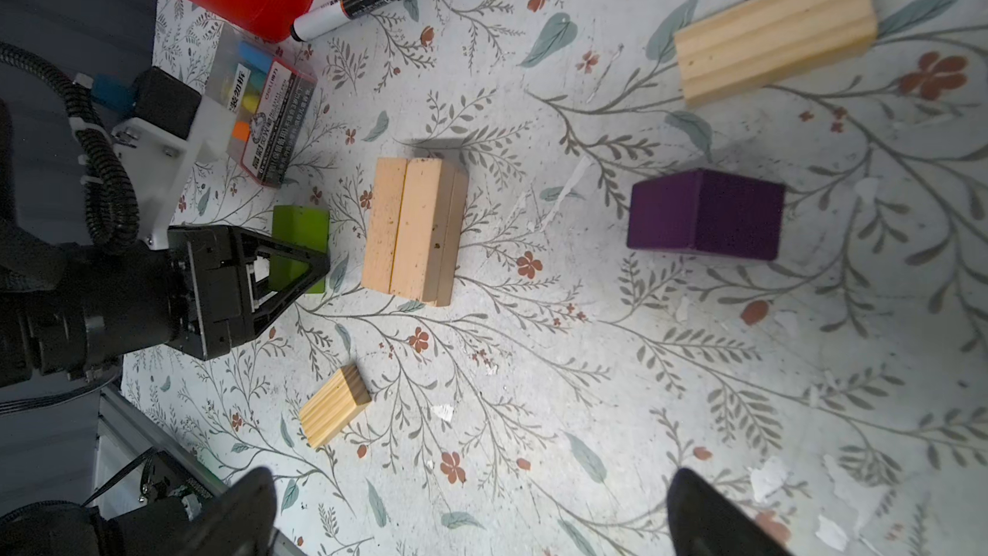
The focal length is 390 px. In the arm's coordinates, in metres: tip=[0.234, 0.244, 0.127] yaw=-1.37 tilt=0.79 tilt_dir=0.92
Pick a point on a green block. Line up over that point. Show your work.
Green block: pixel (298, 222)
Going straight down, the gripper lands at: (599, 395)
Gap right in the picture ≈ -0.206 m
Gap up in the picture ≈ 0.099 m
Picture right, in the arm's axes = (cos(yaw), sin(yaw)) = (cos(-1.37), sin(-1.37)) = (0.199, -0.980)
Picture up, in the arm's axes = (-sin(yaw), cos(yaw)) = (0.980, 0.199)
Move = gap right × picture right + gap up × picture up = -0.206 × (0.199, -0.980) + 0.099 × (0.980, 0.199) = (0.056, 0.222) m
New position = tip + move = (0.234, 0.244) + (0.056, 0.222) = (0.290, 0.466) m
Distance to move = √(0.056² + 0.222²) = 0.229 m
Already lined up (within 0.02 m)? 0.229 ≥ 0.02, so no
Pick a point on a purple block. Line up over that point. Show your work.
Purple block: pixel (707, 213)
Going straight down, the gripper lands at: (599, 395)
Gap right in the picture ≈ 0.050 m
Gap up in the picture ≈ 0.074 m
Picture right, in the arm's axes = (cos(yaw), sin(yaw)) = (cos(-1.37), sin(-1.37)) = (0.199, -0.980)
Picture up, in the arm's axes = (-sin(yaw), cos(yaw)) = (0.980, 0.199)
Move = gap right × picture right + gap up × picture up = 0.050 × (0.199, -0.980) + 0.074 × (0.980, 0.199) = (0.082, -0.034) m
New position = tip + move = (0.234, 0.244) + (0.082, -0.034) = (0.316, 0.210) m
Distance to move = √(0.082² + (-0.034)²) = 0.089 m
Already lined up (within 0.02 m)? 0.089 ≥ 0.02, so no
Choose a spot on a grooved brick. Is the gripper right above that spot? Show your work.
Grooved brick: pixel (336, 406)
Going straight down, the gripper lands at: (599, 395)
Gap right in the picture ≈ -0.177 m
Gap up in the picture ≈ -0.023 m
Picture right, in the arm's axes = (cos(yaw), sin(yaw)) = (cos(-1.37), sin(-1.37)) = (0.199, -0.980)
Picture up, in the arm's axes = (-sin(yaw), cos(yaw)) = (0.980, 0.199)
Move = gap right × picture right + gap up × picture up = -0.177 × (0.199, -0.980) + (-0.023) × (0.980, 0.199) = (-0.058, 0.169) m
New position = tip + move = (0.234, 0.244) + (-0.058, 0.169) = (0.176, 0.413) m
Distance to move = √((-0.058)² + 0.169²) = 0.179 m
Lined up (within 0.02 m)? 0.179 ≥ 0.02, so no
